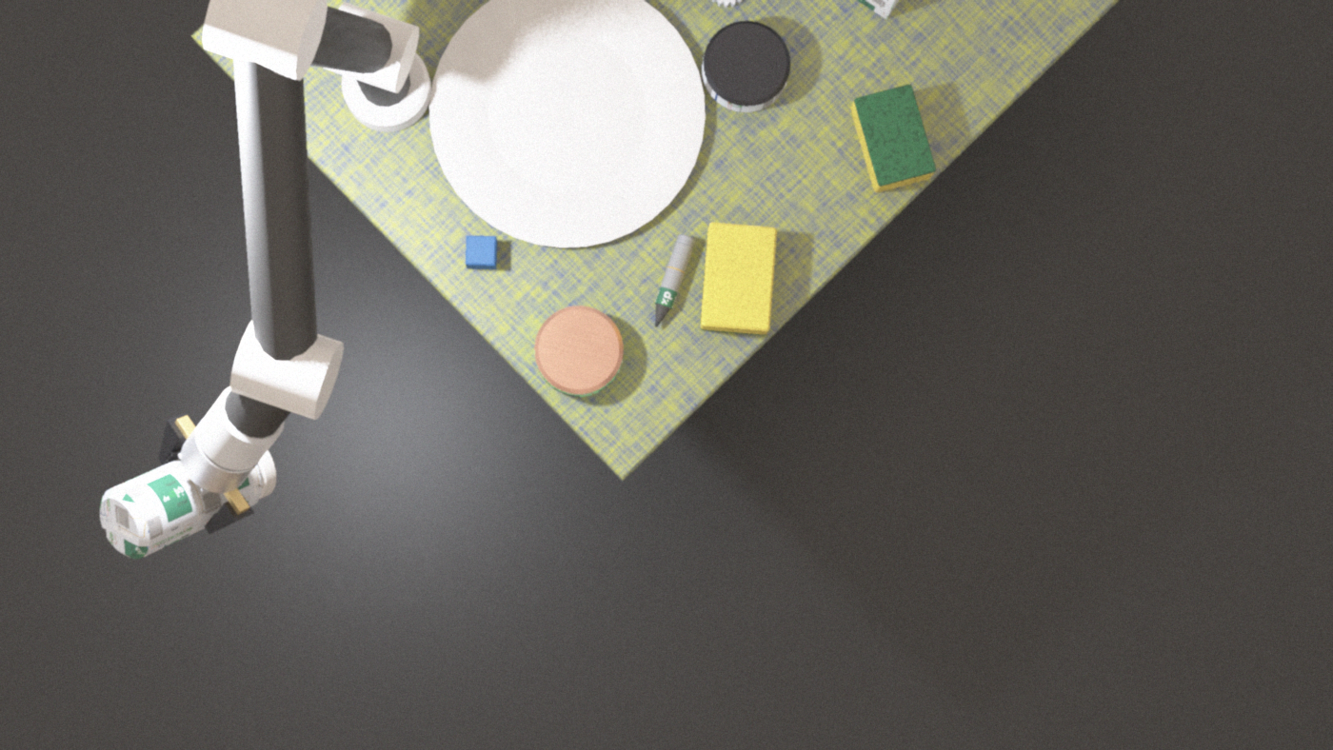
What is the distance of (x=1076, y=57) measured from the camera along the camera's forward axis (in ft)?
9.37

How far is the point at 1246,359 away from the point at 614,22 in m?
1.05

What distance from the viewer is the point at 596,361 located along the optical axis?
7.000 ft

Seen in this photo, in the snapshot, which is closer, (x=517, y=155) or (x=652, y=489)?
(x=517, y=155)

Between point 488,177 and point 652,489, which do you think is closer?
point 488,177

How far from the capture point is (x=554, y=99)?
2192 millimetres

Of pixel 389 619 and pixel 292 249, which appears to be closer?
pixel 292 249

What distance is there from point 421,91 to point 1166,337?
1112 mm

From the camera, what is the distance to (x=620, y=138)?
2190mm

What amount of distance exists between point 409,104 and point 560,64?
0.15 meters

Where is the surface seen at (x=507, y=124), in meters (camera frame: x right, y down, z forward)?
(-0.156, -0.245, 2.188)

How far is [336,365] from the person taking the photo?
1761mm

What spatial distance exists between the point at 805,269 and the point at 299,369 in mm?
632

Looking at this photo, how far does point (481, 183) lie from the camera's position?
85.56 inches

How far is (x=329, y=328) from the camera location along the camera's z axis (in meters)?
2.79

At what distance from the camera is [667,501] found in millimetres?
2779

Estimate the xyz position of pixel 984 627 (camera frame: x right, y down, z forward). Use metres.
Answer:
(0.394, 0.313, 2.773)
